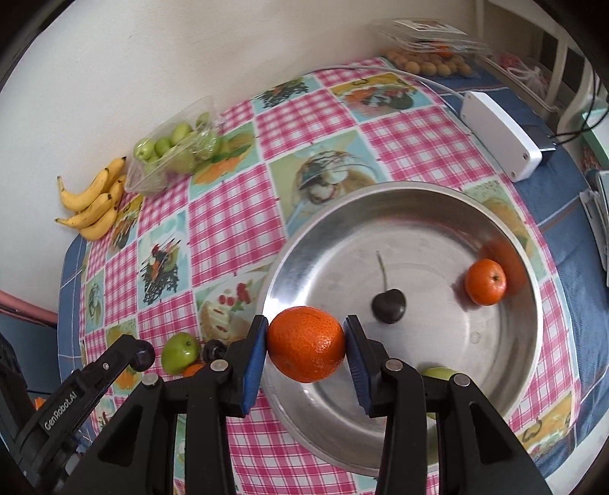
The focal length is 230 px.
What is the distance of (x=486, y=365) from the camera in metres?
0.138

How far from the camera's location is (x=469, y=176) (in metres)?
0.190

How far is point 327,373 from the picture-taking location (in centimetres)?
10.3

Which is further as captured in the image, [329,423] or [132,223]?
[132,223]

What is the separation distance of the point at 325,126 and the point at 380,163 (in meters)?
0.094

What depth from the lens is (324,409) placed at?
0.168 meters

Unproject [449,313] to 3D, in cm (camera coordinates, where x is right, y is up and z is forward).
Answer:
(12.2, -4.3, 16.5)

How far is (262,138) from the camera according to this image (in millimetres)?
291

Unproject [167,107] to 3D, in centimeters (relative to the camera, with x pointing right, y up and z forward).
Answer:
(-25.5, 28.9, 31.1)

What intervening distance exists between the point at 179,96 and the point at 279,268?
15.23 inches

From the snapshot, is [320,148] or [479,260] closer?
[479,260]

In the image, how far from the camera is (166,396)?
0.202 ft

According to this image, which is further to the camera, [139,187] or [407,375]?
[139,187]

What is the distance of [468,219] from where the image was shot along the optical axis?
15.9 centimetres

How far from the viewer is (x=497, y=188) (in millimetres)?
176

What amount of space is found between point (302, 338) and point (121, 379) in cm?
36.1

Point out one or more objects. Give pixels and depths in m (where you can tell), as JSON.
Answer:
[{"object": "large orange", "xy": [306, 344], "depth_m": 0.100}, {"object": "smaller orange", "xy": [485, 282], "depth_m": 0.136}, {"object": "white box", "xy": [501, 135]}, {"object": "steel bowl", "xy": [506, 366]}, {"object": "dark cherry", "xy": [388, 305], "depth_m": 0.164}, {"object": "green fruit", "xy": [438, 372], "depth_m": 0.134}]

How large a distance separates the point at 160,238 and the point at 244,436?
0.934 feet
